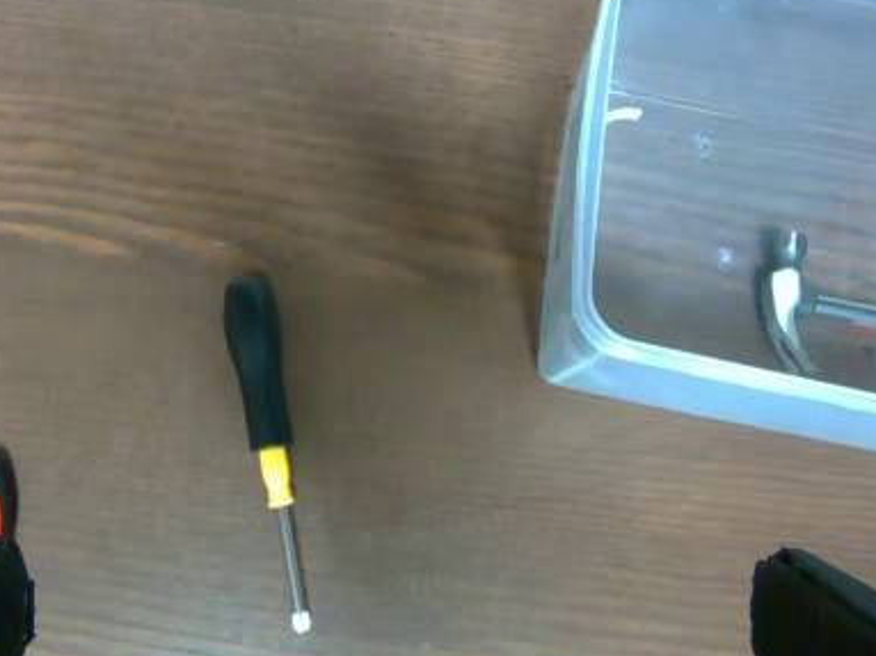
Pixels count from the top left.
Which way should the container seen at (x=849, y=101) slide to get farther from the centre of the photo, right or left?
right
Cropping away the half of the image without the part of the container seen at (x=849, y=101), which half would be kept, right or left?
right
